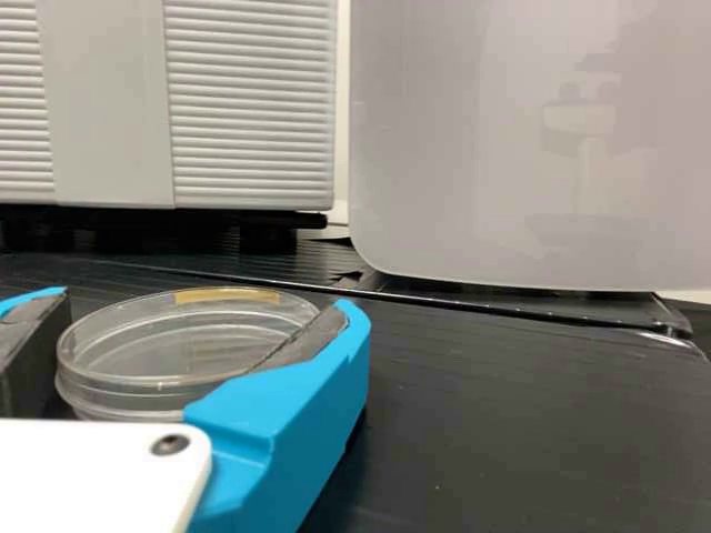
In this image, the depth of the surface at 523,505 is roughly 10.0 centimeters.
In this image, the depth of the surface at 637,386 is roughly 14.3 centimeters.
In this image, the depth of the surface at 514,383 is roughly 14.3 centimeters.
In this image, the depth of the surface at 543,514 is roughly 9.8 centimeters.
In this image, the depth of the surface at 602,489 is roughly 10.5 centimeters.
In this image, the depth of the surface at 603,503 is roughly 10.1 centimeters.
